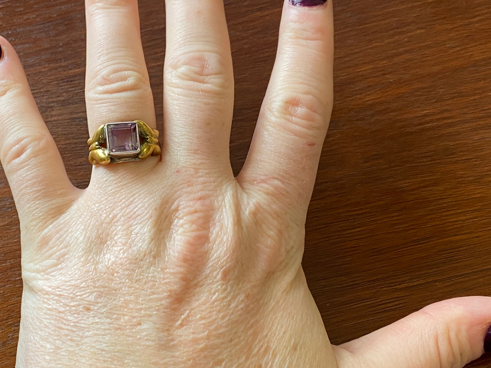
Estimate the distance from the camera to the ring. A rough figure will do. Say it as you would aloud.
twenty-one centimetres
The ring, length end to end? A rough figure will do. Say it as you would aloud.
two centimetres
